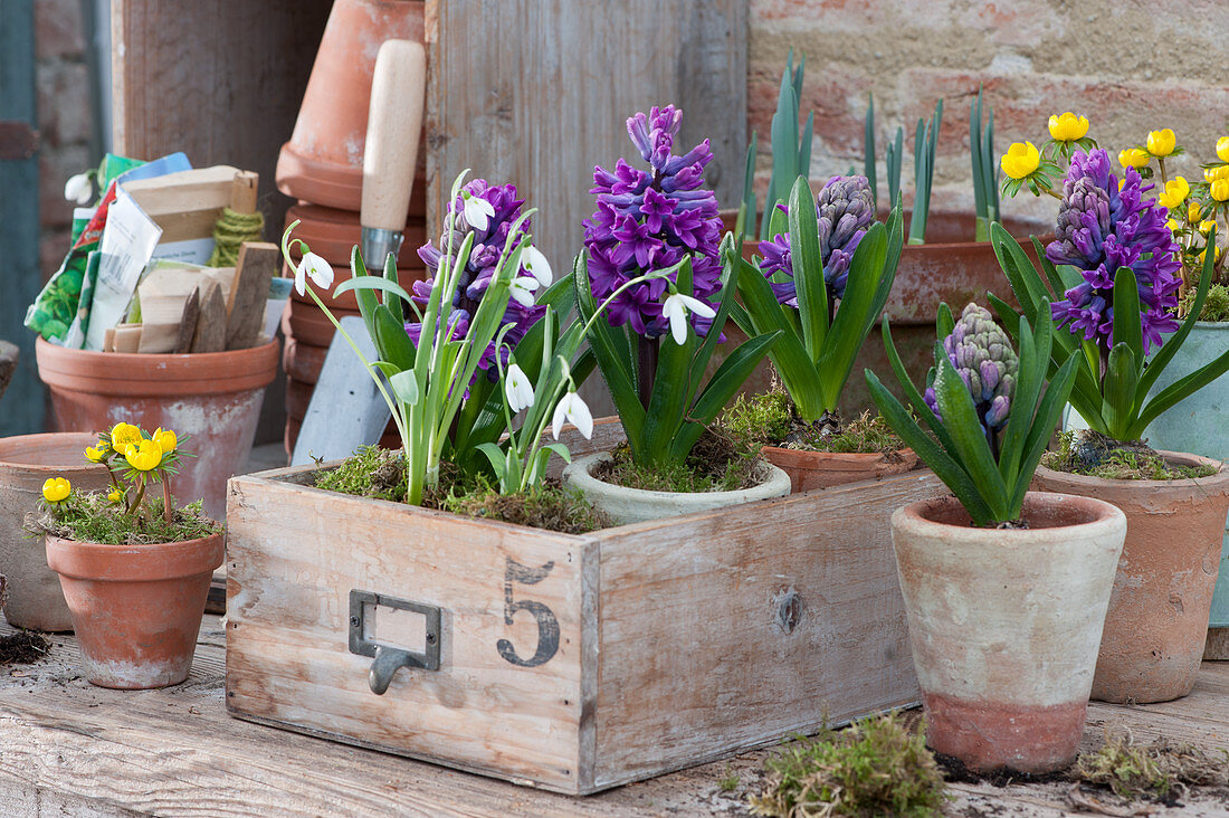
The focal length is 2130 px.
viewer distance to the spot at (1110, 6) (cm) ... 152.7
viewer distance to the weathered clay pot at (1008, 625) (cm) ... 96.7
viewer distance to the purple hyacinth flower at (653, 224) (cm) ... 99.9
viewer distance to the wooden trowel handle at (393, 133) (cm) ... 141.9
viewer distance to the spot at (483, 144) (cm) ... 145.3
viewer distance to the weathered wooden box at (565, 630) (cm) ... 96.6
